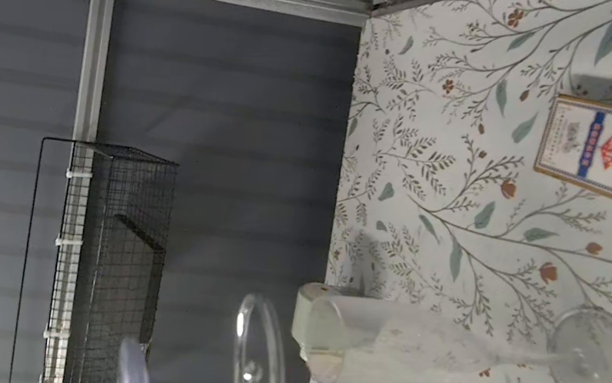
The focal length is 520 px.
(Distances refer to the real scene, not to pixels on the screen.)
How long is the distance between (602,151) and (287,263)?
47.4 centimetres

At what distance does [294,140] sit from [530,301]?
0.387m

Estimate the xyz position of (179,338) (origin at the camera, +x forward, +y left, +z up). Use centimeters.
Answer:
(78.1, 19.1, -20.6)

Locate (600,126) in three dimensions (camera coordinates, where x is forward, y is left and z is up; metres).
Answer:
(0.447, -0.197, 0.047)

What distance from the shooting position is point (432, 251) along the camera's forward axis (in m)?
0.617

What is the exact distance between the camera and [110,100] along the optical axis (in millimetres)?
679

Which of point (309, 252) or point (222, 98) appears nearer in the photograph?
point (222, 98)

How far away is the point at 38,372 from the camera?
2.272ft

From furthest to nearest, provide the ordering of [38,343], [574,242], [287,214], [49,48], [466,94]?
[287,214] > [38,343] > [49,48] > [466,94] > [574,242]

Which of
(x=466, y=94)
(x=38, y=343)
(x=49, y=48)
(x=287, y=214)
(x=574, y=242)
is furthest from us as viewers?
(x=287, y=214)

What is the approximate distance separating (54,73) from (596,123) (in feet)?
1.894

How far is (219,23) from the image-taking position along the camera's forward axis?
28.80 inches

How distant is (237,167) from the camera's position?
778 mm

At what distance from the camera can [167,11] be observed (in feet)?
2.279

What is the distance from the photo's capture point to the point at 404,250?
0.657 metres

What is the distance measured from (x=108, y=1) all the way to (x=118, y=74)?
0.314ft

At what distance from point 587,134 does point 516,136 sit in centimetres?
8.2

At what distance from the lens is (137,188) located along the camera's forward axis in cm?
69.6

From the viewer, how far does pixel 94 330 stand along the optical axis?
0.695 metres

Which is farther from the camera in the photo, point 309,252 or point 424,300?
point 309,252

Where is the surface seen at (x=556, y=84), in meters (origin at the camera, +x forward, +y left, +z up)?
(0.503, -0.194, 0.087)

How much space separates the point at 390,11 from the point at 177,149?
0.335 meters

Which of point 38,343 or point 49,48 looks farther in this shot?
point 38,343
